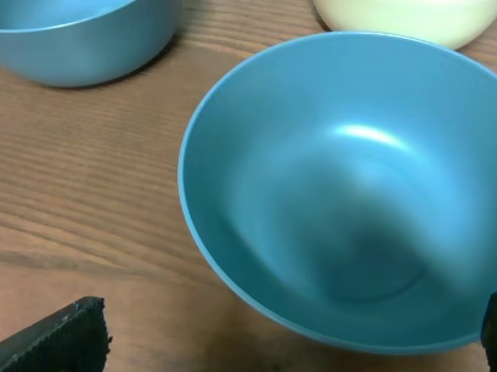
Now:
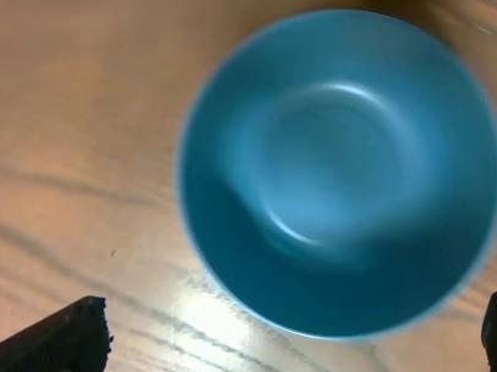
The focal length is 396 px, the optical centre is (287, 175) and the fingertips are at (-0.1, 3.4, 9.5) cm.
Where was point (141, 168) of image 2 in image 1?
[133, 234]
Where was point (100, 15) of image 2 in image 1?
[109, 107]
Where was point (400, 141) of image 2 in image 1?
[424, 176]
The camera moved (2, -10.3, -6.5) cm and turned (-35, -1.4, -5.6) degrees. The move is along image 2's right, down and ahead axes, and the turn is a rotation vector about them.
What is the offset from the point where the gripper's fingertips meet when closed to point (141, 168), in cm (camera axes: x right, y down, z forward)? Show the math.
Match in image 1: (133, 234)
Lens distortion: small
Corrected for the turn = (133, 234) rotated by (35, 1.4, 5.6) degrees = (134, -39)
Shift in y = -39 − 168 = -207 px
Pixels from centre = -39 − 175 = -214 px
Depth = (focal length × move down − pixels from centre × move ahead) ÷ shift = (396 × (-10.3) − (-214) × (-6.5)) ÷ (-207) = (-4078.8 − 1391) ÷ (-207) = -5469.8 ÷ (-207) = 26.4 cm
Right of the camera = (x − centre x) × depth ÷ focal length = (141 − 287) × 26.4 ÷ 396 = -9.7 cm
Down from the camera = (y − centre y) × depth ÷ focal length = (168 − 175) × 26.4 ÷ 396 = -0.5 cm
Offset = (right, down, depth) − fingertips = (-9.7, -0.5, 26.4) − (-0.1, 3.4, 9.5) = (-9.6, -3.9, 16.9) cm
Would closing now pinch that exact spot? no
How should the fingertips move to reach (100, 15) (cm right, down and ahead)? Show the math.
Match in image 1: (109, 107)
Lens distortion: small
Corrected for the turn = (109, 107) rotated by (35, 1.4, 5.6) degrees = (77, -242)
Shift in y = -242 − 15 = -257 px
Pixels from centre = -242 − 175 = -417 px
Depth = (focal length × move down − pixels from centre × move ahead) ÷ shift = (396 × (-10.3) − (-417) × (-6.5)) ÷ (-257) = (-4078.8 − 2710.5) ÷ (-257) = -6789.3 ÷ (-257) = 26.4 cm
Right of the camera ≈ -12.6 cm
Down from the camera ≈ -10.8 cm
Offset = (right, down, depth) − fingertips = (-12.6, -10.8, 26.4) − (-0.1, 3.4, 9.5) = (-12.5, -14.2, 16.9) cm
Would closing now pinch that exact spot? no
